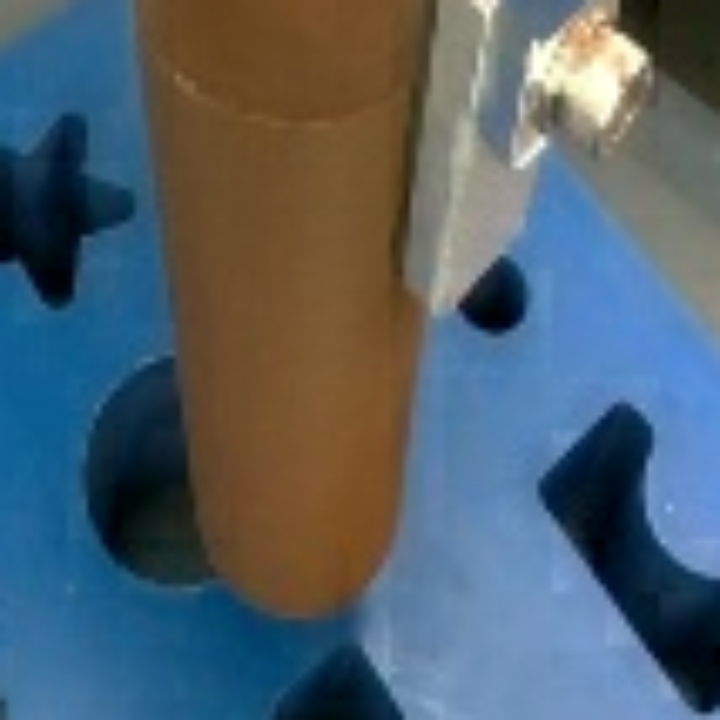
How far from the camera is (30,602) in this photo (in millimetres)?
216

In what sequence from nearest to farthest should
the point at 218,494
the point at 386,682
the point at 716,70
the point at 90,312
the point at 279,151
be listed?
1. the point at 279,151
2. the point at 218,494
3. the point at 386,682
4. the point at 90,312
5. the point at 716,70

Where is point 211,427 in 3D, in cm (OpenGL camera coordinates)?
(-2.4, -0.8, -17.1)

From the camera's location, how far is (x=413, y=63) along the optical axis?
0.414ft

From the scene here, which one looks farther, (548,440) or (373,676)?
(548,440)

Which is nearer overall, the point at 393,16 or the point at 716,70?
the point at 393,16

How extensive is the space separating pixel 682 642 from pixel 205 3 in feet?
0.596

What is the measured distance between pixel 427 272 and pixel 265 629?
0.103 metres

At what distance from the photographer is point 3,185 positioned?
10.59 inches

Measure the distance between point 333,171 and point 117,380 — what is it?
0.411ft

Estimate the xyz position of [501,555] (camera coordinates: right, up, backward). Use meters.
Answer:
(0.030, -0.032, -0.234)

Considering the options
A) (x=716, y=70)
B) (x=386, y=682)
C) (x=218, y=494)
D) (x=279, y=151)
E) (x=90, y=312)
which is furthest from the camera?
(x=716, y=70)

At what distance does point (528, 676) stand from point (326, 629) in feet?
0.139

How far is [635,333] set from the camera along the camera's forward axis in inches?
10.28

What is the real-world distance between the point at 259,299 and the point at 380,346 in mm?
22

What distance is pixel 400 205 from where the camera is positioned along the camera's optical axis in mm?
137

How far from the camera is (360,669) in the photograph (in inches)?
8.93

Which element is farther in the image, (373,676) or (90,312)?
(90,312)

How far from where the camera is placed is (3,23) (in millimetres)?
344

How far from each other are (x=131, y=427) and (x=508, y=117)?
155 mm

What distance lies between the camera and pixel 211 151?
5.03 inches

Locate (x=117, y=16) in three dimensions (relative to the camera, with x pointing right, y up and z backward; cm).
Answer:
(-6.7, 7.1, -28.3)

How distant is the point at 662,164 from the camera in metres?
0.351
